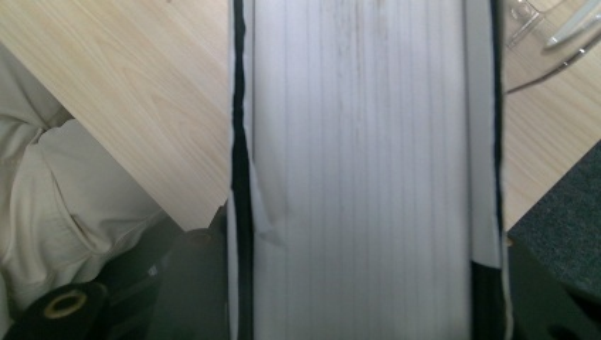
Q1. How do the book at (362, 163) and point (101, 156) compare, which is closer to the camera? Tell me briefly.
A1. The closer one is the book at (362, 163).

